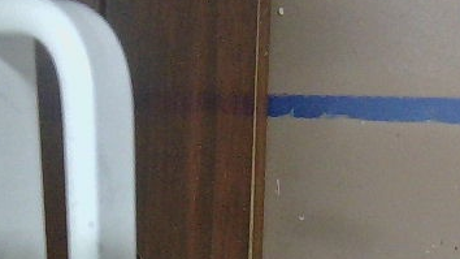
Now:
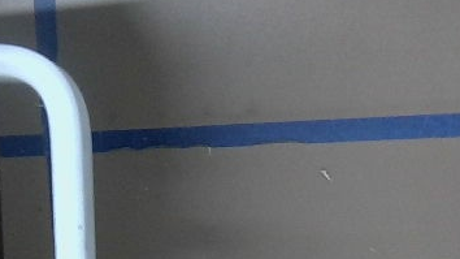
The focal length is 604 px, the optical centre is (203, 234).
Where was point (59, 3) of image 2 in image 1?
out of view
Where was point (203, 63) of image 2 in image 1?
out of view
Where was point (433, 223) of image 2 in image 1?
out of view
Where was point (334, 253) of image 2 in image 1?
out of view
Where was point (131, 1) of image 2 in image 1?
out of view
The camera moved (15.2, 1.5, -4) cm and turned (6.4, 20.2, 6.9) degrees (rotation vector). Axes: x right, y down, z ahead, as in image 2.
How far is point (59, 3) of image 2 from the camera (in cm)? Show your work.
Match in image 1: out of view, so can't triangulate
Estimated depth ≈ 27.2 cm
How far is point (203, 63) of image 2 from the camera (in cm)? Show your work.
Match in image 1: out of view, so can't triangulate
Estimated depth ≈ 26.6 cm
